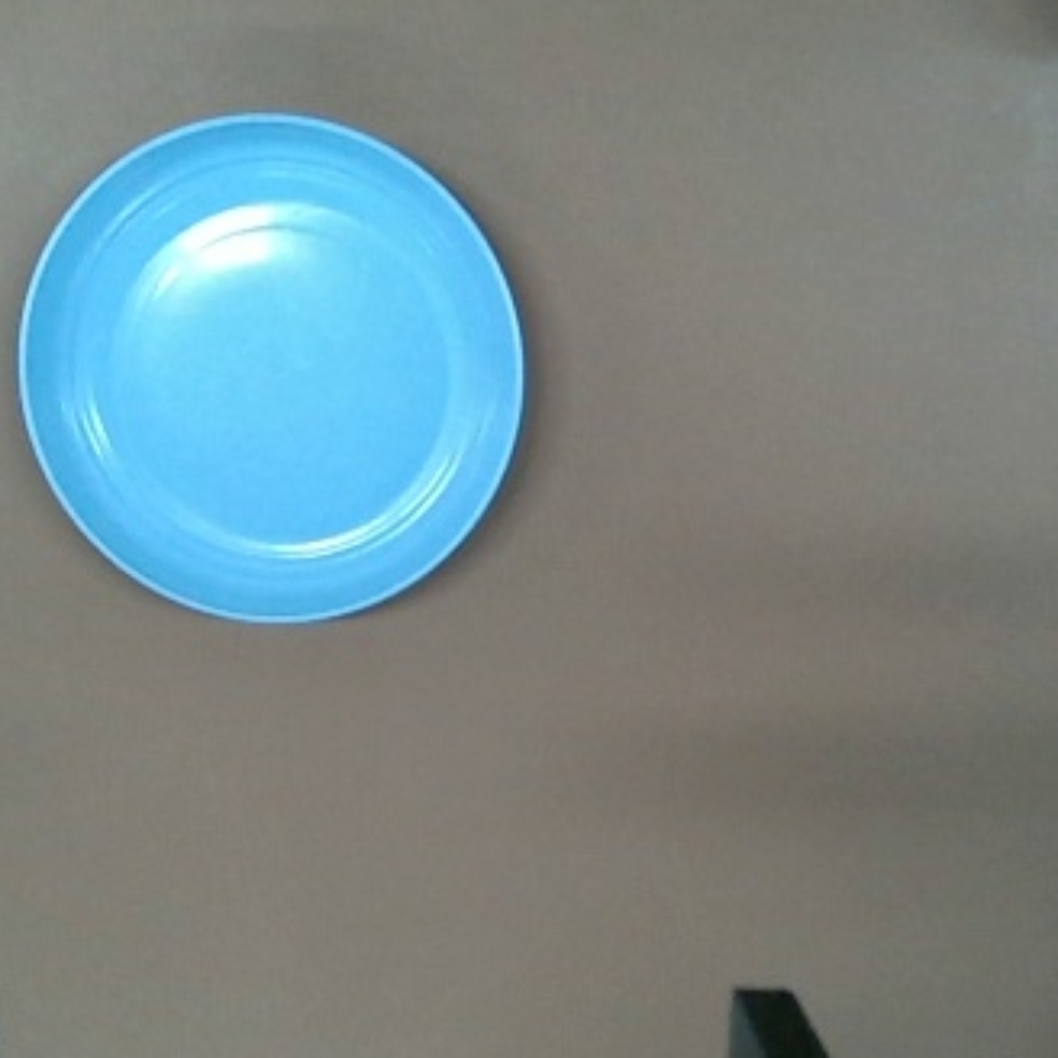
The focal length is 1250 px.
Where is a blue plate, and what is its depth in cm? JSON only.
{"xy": [272, 369], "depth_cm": 50.8}
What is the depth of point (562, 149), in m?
0.493
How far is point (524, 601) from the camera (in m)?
0.533
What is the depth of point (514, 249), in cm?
50.2
